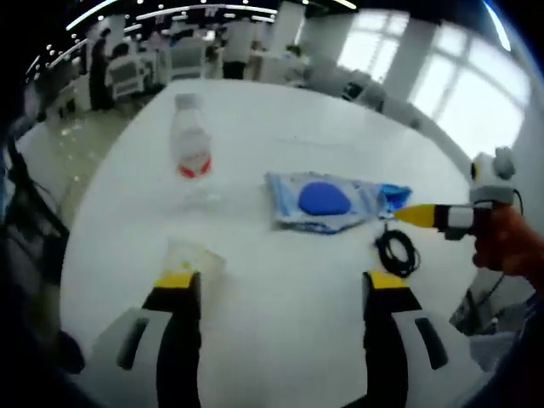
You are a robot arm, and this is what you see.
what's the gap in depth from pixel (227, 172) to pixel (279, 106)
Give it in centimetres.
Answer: 28 cm.
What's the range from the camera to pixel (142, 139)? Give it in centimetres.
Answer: 34 cm.
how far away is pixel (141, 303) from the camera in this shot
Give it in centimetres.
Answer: 15 cm.
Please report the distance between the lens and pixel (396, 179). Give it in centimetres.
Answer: 48 cm.
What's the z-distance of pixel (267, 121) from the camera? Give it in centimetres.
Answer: 50 cm.
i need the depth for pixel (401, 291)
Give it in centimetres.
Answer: 7 cm.
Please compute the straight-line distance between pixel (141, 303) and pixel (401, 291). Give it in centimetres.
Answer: 27 cm.
